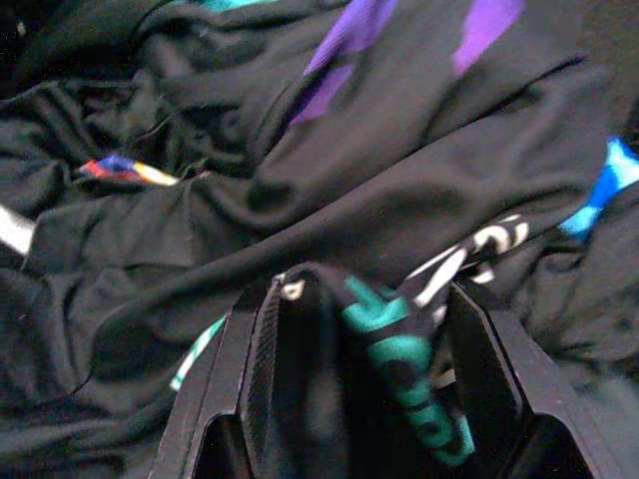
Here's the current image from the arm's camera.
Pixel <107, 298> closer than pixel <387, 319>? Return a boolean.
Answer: false
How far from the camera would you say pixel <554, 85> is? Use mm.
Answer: About 112 mm.
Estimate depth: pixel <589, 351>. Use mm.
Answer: Approximately 103 mm.
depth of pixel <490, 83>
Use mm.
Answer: Estimated at 112 mm.
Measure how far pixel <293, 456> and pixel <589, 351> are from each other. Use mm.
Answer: Somewhere around 82 mm.
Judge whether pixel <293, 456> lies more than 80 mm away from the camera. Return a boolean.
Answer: true
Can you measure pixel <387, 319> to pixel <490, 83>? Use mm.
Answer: Approximately 72 mm.
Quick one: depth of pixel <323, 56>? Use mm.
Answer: About 120 mm from the camera.
